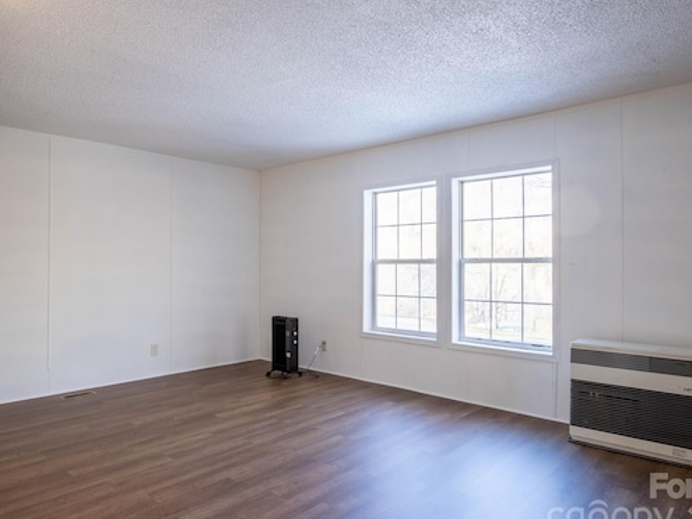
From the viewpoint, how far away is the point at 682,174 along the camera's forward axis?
11.3 feet

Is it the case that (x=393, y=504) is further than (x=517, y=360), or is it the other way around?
(x=517, y=360)

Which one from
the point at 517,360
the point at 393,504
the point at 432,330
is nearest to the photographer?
the point at 393,504

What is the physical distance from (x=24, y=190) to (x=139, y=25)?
2.95 meters

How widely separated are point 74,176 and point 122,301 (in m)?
1.42

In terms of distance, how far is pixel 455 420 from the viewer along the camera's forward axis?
4.00m

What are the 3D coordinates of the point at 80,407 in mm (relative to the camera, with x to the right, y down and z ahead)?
(-2427, 1354, 4364)

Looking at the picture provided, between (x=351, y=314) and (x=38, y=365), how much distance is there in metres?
3.25

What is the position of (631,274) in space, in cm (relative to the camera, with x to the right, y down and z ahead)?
(218, 12, 364)

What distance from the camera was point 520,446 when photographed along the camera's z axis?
3.41 m

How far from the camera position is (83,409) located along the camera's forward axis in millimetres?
4324

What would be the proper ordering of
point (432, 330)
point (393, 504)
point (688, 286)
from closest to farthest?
point (393, 504), point (688, 286), point (432, 330)

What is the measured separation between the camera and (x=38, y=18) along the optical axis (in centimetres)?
253

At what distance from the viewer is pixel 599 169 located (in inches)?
149

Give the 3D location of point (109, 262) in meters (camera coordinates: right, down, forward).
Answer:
(-2.59, 0.03, 5.23)

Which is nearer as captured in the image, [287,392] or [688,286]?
[688,286]

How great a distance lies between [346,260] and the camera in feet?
18.5

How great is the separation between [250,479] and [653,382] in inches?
106

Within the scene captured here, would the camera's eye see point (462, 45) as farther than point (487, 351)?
No

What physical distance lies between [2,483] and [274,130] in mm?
3420

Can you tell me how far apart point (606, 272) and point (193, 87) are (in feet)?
11.4

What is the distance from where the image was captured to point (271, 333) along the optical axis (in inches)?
241

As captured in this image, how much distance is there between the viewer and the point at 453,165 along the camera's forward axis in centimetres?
467
